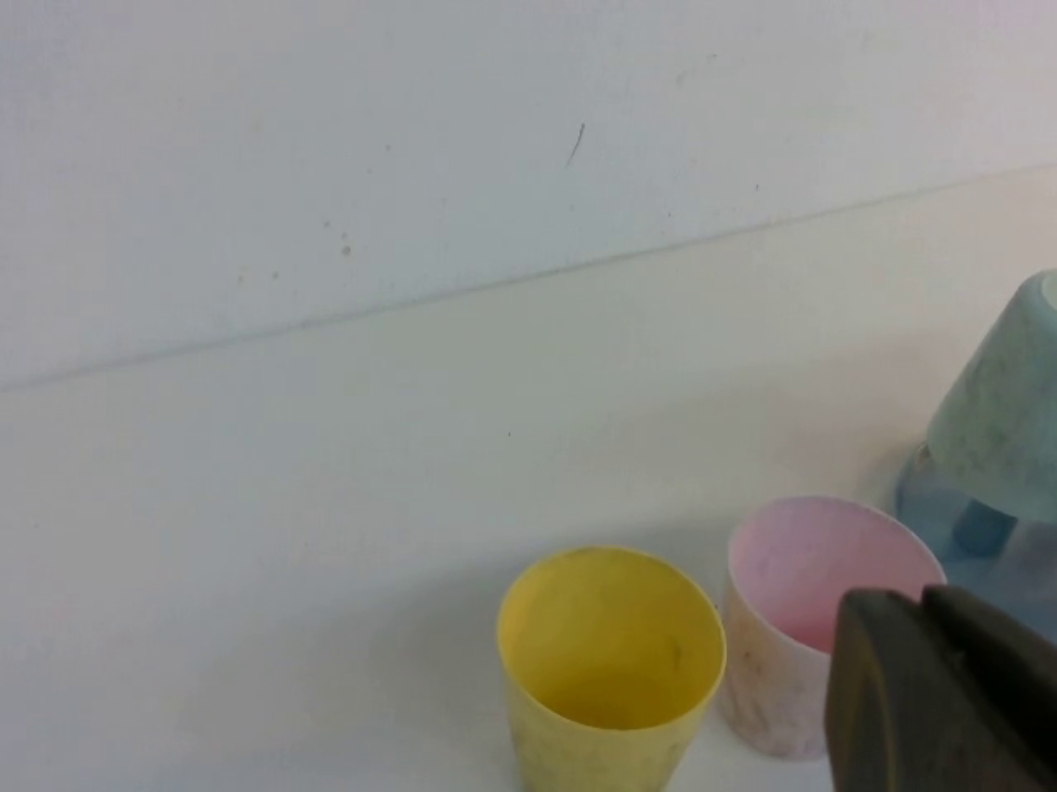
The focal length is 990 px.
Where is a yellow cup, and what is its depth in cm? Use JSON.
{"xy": [611, 670], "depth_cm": 41.5}
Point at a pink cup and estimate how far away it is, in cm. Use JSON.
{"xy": [818, 621], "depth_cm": 42.5}
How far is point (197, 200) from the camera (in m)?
0.540
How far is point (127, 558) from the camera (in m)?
0.480
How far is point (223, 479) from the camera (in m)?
0.522
